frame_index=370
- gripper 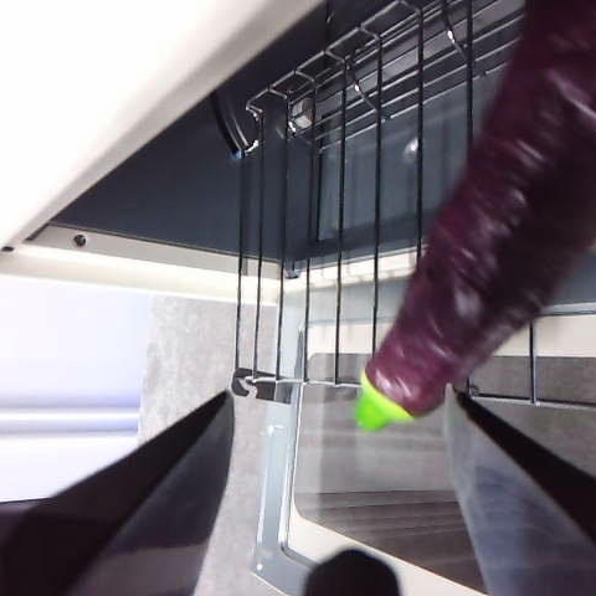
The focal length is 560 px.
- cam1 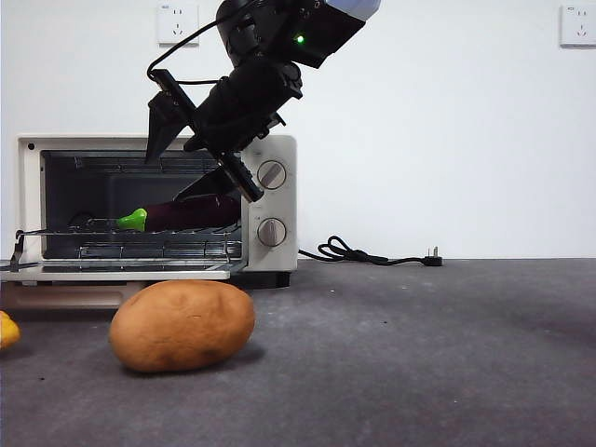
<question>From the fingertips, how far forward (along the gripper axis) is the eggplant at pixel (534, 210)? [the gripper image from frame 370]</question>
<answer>Around 1.5 centimeters.</answer>
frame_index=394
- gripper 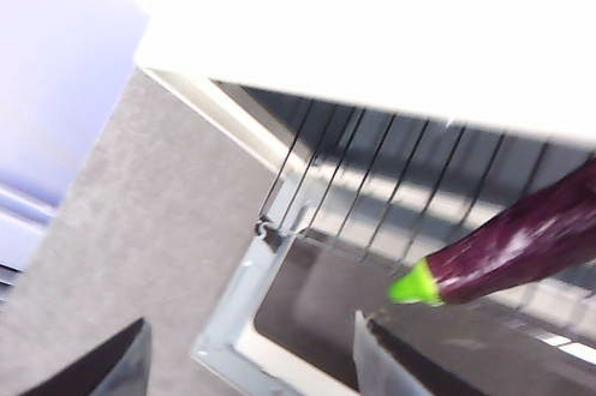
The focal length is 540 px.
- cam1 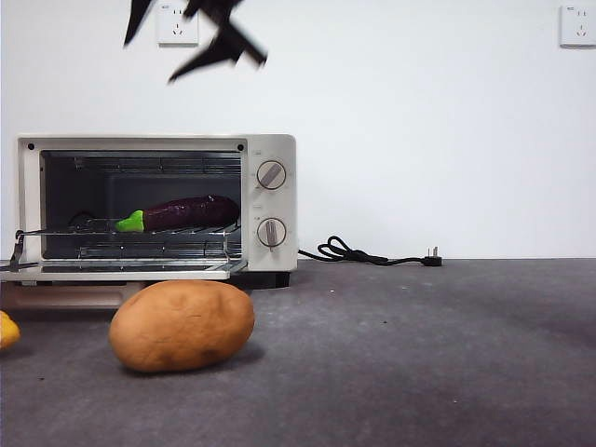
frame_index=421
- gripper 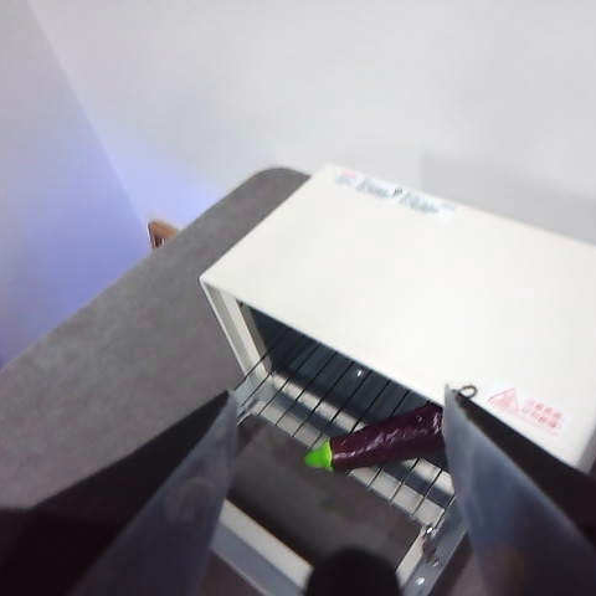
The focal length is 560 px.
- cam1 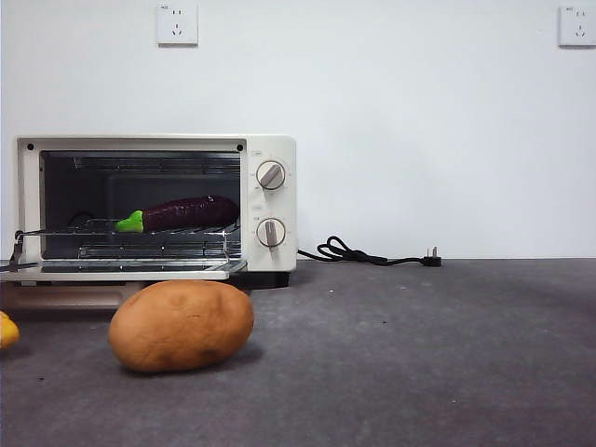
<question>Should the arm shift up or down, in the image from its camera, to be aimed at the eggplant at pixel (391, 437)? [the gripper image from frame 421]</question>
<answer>Down.</answer>
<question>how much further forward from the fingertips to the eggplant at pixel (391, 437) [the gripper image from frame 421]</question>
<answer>Around 29.0 centimeters.</answer>
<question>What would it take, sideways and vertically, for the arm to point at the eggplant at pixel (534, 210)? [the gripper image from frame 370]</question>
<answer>4.5 centimeters to the right, 4.4 centimeters up.</answer>
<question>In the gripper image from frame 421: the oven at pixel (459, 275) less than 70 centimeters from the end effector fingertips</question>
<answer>Yes.</answer>
